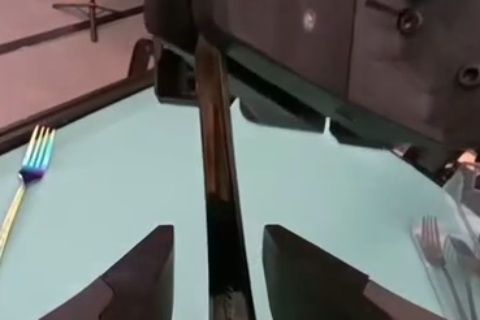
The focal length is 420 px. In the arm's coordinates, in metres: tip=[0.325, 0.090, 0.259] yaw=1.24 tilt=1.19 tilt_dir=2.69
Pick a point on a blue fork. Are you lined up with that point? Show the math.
Blue fork: at (4, 232)
Where the gripper would land, going straight down: (217, 241)
Error right in the image ~ -0.102 m
Error up in the image ~ 0.173 m
Image right, in the arm's axes = (cos(yaw), sin(yaw)) = (cos(1.24), sin(1.24)) = (0.325, 0.946)
Image up, in the arm's axes = (-sin(yaw), cos(yaw)) = (-0.946, 0.325)
Move = error right * image right + error up * image up = -0.102 * (0.325, 0.946) + 0.173 * (-0.946, 0.325) = (-0.197, -0.040) m
Target = tip + move = (0.325, 0.090) + (-0.197, -0.040) = (0.128, 0.050) m
Length of the move = sqrt((-0.197)**2 + (-0.040)**2) = 0.201 m
Lined up (within 0.02 m)? 0.201 >= 0.02, so no
